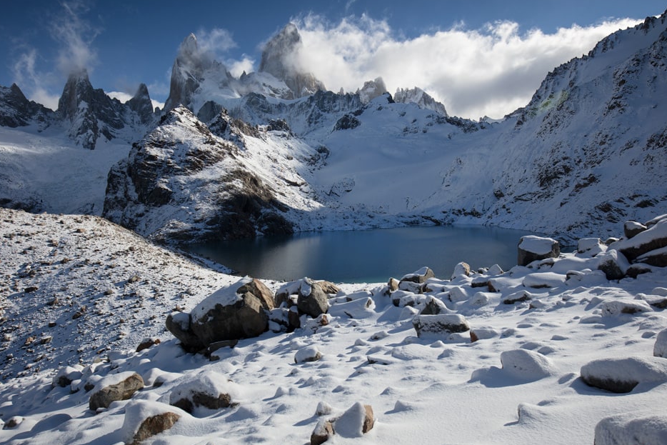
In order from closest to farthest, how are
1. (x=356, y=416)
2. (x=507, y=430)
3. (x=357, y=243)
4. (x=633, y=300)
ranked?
(x=507, y=430)
(x=356, y=416)
(x=633, y=300)
(x=357, y=243)

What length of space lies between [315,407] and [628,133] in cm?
9055

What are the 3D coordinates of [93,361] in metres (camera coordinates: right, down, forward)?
(-8.76, 5.10, 11.77)

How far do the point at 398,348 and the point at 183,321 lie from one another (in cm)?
756

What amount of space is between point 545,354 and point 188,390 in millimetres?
6557

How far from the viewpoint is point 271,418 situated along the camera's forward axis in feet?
16.5

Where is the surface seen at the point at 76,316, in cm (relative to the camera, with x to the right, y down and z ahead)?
(-1164, 429, 1461)

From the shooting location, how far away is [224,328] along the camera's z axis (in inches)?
436

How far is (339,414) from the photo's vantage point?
14.5 ft

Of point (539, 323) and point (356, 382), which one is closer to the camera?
point (356, 382)

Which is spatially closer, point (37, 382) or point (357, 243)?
point (37, 382)

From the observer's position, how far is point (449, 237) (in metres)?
66.3

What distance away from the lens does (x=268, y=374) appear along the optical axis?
7790 millimetres

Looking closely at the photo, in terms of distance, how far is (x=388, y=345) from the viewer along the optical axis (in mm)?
8311

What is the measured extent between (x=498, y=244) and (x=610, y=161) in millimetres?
37449

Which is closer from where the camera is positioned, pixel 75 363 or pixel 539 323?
pixel 539 323

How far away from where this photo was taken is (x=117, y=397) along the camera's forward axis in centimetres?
730

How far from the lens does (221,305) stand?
11267 mm

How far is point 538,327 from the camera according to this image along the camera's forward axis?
779cm

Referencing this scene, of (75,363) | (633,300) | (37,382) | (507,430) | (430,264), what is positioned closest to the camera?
(507,430)

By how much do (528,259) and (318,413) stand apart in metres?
15.0

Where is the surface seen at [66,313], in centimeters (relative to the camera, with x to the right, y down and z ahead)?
(-1228, 422, 1484)

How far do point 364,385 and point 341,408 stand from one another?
852mm
